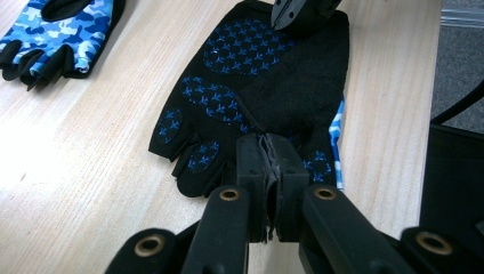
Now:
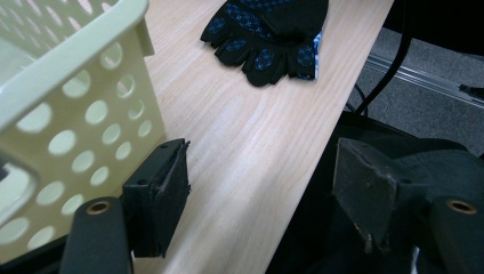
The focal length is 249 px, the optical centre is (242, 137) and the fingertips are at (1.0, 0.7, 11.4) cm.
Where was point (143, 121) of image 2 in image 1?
out of view
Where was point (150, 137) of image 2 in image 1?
out of view
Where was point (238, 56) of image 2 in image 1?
[205, 182]
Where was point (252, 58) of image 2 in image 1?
[228, 181]
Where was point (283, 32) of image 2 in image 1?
[273, 127]
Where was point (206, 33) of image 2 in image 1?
[155, 144]
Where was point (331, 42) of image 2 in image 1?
[359, 110]
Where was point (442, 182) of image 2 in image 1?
out of view
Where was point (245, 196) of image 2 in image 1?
out of view
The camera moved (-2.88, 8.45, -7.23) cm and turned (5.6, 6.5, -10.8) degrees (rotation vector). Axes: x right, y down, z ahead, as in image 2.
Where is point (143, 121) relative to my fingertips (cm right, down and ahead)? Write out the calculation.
In image 1: out of view, so can't triangulate
Depth ≈ 11.9 cm
Right of the camera = (x − centre x) × depth ÷ focal length = (143 − 242) × 11.9 ÷ 249 = -4.7 cm
Down from the camera = (y − centre y) × depth ÷ focal length = (121 − 137) × 11.9 ÷ 249 = -0.8 cm
Offset = (right, down, depth) − fingertips = (-4.7, -0.8, 11.9) − (1.0, 0.7, 11.4) = (-5.7, -1.5, 0.5) cm
Between the fingers? no
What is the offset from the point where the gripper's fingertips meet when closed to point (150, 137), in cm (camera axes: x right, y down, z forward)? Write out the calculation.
In image 1: out of view, so can't triangulate
Depth ≈ 13.3 cm
Right of the camera = (x − centre x) × depth ÷ focal length = (150 − 242) × 13.3 ÷ 249 = -4.9 cm
Down from the camera = (y − centre y) × depth ÷ focal length = (137 − 137) × 13.3 ÷ 249 = 0.0 cm
Offset = (right, down, depth) − fingertips = (-4.9, 0.0, 13.3) − (1.0, 0.7, 11.4) = (-5.9, -0.7, 1.9) cm
Between the fingers? no
